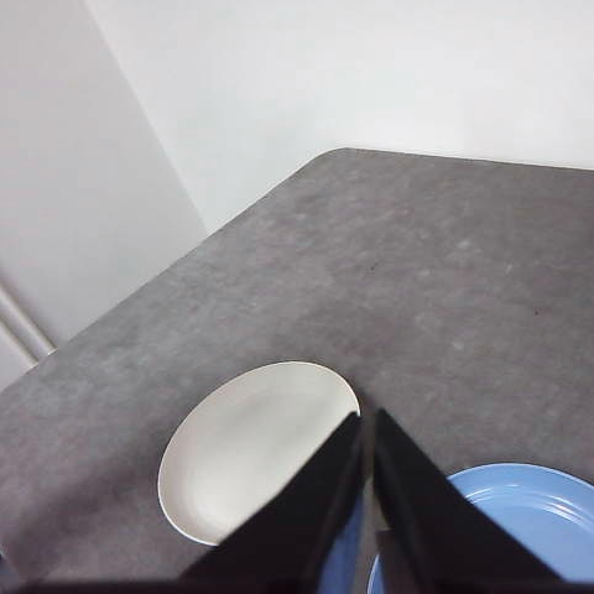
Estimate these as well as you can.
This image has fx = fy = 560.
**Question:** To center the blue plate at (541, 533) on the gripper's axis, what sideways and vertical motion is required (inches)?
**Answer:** Right 5.1 inches / down 9.4 inches.

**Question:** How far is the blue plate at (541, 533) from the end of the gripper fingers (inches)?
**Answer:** 13.7 inches.

